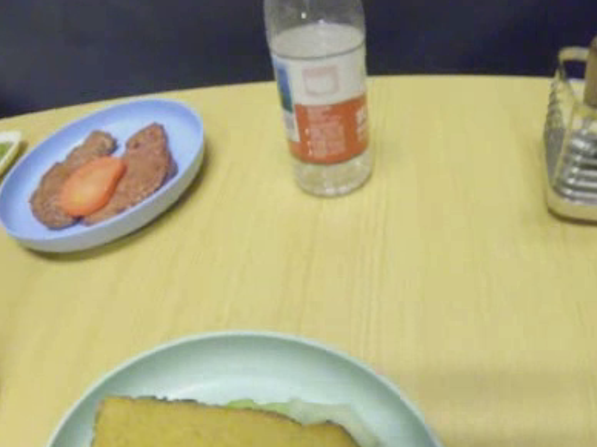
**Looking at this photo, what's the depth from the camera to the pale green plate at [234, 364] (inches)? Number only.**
10

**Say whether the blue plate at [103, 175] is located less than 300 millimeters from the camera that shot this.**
No

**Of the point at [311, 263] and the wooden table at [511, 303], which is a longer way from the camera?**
point at [311, 263]

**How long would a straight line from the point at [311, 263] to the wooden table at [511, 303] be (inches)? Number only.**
5

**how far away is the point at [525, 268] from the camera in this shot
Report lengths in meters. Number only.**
0.30

